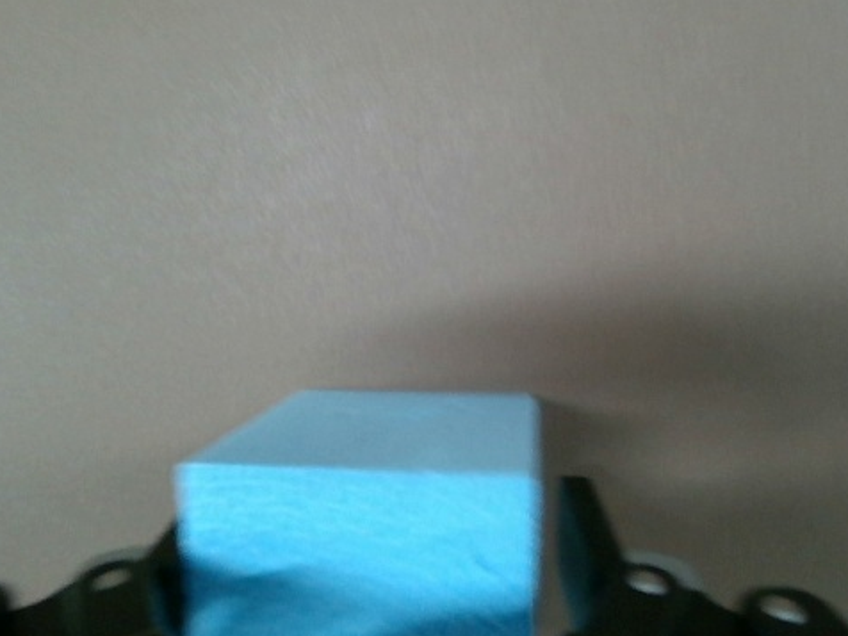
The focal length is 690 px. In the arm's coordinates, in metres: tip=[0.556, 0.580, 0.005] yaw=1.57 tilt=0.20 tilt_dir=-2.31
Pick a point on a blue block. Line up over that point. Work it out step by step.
Blue block: pixel (358, 535)
Spot straight below the gripper: (406, 503)
Error right in the image ≈ 0.004 m
Error up in the image ≈ 0.012 m, after correcting for the viewing angle (in raw pixels, the point is below the landing spot)
Image right, in the arm's axes = (cos(yaw), sin(yaw)) = (cos(1.57), sin(1.57)) = (0.001, 1.000)
Image up, in the arm's axes = (-sin(yaw), cos(yaw)) = (-1.000, 0.001)
Move = error right · image right + error up · image up = 0.004 · (0.001, 1.000) + 0.012 · (-1.000, 0.001) = (-0.012, 0.004) m
Goal = tip + move = (0.556, 0.580) + (-0.012, 0.004) = (0.544, 0.584) m
Distance to move = √((-0.012)² + 0.004²) = 0.013 m
Already lined up (within 0.02 m)? 0.013 < 0.02, so yes
